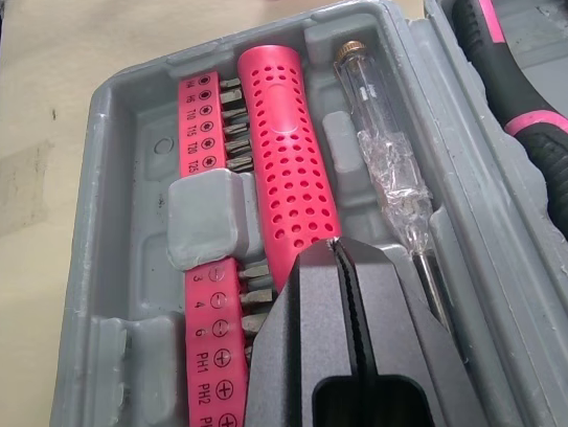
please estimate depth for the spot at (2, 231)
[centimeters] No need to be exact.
17 centimeters
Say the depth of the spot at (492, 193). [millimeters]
104 millimeters
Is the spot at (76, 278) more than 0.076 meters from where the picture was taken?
yes
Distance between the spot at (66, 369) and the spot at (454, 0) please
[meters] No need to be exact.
0.17 meters
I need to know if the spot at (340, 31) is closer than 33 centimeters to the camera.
yes
